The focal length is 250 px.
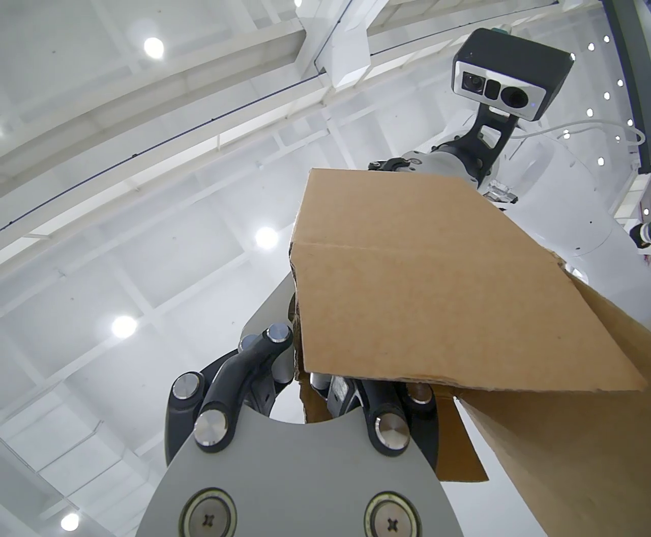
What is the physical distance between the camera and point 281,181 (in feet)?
12.597

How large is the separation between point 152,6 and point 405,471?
4.288 m

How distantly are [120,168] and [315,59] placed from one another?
2.973m

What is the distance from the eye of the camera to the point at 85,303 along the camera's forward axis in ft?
11.332

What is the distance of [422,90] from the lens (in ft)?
13.056

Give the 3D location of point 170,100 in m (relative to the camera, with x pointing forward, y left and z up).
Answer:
(3.175, 1.954, 2.161)

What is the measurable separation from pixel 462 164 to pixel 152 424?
5.115m

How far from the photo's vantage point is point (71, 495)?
3.259 meters

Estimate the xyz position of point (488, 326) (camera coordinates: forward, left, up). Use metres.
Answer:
(0.073, -0.053, -0.020)

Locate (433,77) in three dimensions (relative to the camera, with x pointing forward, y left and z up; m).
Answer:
(3.966, -2.001, 3.144)

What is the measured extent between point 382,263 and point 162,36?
160.67 inches

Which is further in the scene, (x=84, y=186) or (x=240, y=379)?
(x=84, y=186)

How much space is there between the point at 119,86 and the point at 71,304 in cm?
303.6

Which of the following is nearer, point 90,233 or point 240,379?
point 240,379

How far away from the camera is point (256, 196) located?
149.49 inches

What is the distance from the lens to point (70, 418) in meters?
3.265

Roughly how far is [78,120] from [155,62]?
114.8 cm

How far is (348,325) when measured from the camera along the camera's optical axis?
0.073m

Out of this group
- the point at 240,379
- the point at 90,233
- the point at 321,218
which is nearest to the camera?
the point at 240,379

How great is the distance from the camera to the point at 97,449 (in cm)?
335.3

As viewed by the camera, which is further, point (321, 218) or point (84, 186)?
point (84, 186)

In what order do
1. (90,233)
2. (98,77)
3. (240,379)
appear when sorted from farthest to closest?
(90,233) > (98,77) > (240,379)

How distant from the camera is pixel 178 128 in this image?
325.1cm
